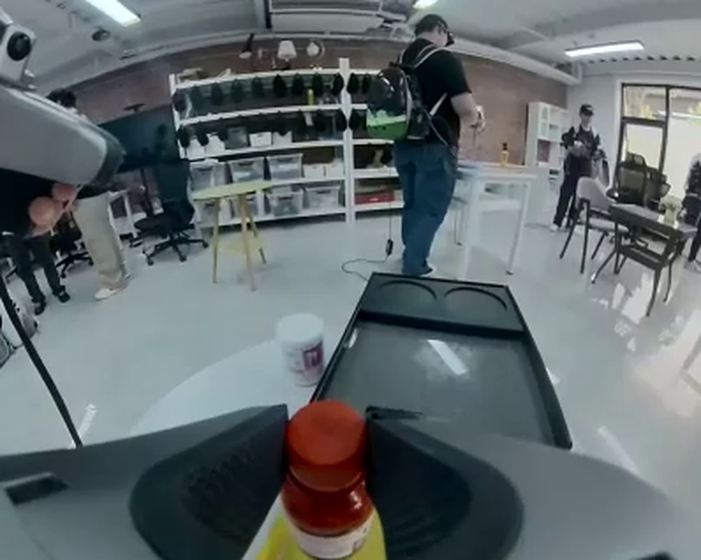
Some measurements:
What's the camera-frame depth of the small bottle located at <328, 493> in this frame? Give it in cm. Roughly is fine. 9 cm
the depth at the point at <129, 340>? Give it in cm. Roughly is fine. 143 cm
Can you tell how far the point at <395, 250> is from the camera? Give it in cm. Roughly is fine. 257 cm
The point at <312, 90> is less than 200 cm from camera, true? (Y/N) N
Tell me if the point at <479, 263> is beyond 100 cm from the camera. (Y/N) Y
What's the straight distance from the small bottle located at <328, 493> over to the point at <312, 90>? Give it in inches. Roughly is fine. 140 in
